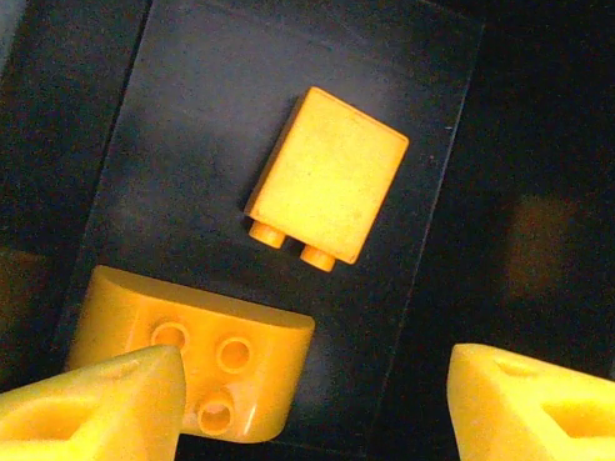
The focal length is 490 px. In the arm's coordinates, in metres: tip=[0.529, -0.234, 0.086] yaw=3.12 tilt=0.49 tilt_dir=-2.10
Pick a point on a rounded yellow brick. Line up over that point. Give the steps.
Rounded yellow brick: at (215, 365)
Where the gripper would land: (279, 312)
Gap right in the image ~ -0.017 m
Gap up in the image ~ -0.009 m
Image right, in the arm's axes = (cos(yaw), sin(yaw)) = (cos(3.12), sin(3.12)) = (-1.000, 0.022)
Image up, in the arm's axes = (-sin(yaw), cos(yaw)) = (-0.022, -1.000)
Move = gap right * image right + gap up * image up = -0.017 * (-1.000, 0.022) + (-0.009) * (-0.022, -1.000) = (0.017, 0.009) m
Target = tip + move = (0.529, -0.234) + (0.017, 0.009) = (0.546, -0.225) m
Length of the move = sqrt(0.017**2 + 0.009**2) = 0.019 m
Lined up before moving (within 0.02 m)? 0.019 < 0.02, so yes
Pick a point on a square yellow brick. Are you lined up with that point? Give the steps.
Square yellow brick: at (325, 178)
Where the gripper would land: (279, 312)
Gap right in the image ~ 0.013 m
Gap up in the image ~ 0.036 m
Image right, in the arm's axes = (cos(yaw), sin(yaw)) = (cos(3.12), sin(3.12)) = (-1.000, 0.022)
Image up, in the arm's axes = (-sin(yaw), cos(yaw)) = (-0.022, -1.000)
Move = gap right * image right + gap up * image up = 0.013 * (-1.000, 0.022) + 0.036 * (-0.022, -1.000) = (-0.014, -0.036) m
Target = tip + move = (0.529, -0.234) + (-0.014, -0.036) = (0.515, -0.270) m
Length of the move = sqrt((-0.014)**2 + (-0.036)**2) = 0.039 m
Lined up (within 0.02 m)? 0.039 >= 0.02, so no
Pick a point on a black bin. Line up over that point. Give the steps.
Black bin: at (295, 10)
Where the gripper would land: (279, 312)
Gap right in the image ~ 0.007 m
Gap up in the image ~ 0.083 m
Image right, in the arm's axes = (cos(yaw), sin(yaw)) = (cos(3.12), sin(3.12)) = (-1.000, 0.022)
Image up, in the arm's axes = (-sin(yaw), cos(yaw)) = (-0.022, -1.000)
Move = gap right * image right + gap up * image up = 0.007 * (-1.000, 0.022) + 0.083 * (-0.022, -1.000) = (-0.009, -0.083) m
Target = tip + move = (0.529, -0.234) + (-0.009, -0.083) = (0.520, -0.317) m
Length of the move = sqrt((-0.009)**2 + (-0.083)**2) = 0.083 m
Lined up before moving (within 0.02 m)? 0.083 >= 0.02, so no
